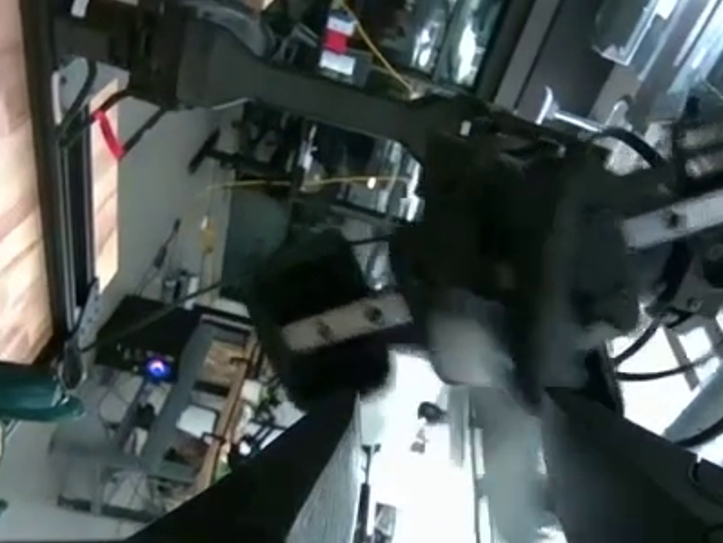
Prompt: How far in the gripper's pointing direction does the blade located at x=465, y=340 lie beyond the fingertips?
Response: 9.3 centimeters

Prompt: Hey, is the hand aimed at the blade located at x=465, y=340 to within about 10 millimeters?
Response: No

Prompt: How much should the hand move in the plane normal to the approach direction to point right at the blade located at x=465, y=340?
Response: 0.9 centimeters right, 2.3 centimeters down

